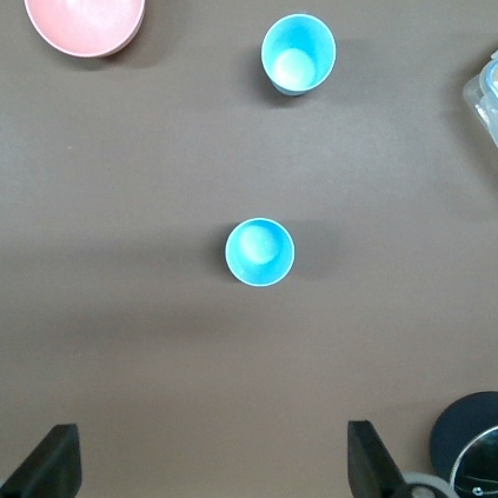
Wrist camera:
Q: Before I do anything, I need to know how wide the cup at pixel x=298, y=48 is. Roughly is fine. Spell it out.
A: eighty-one millimetres
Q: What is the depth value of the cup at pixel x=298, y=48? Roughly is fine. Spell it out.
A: five hundred twenty-nine millimetres
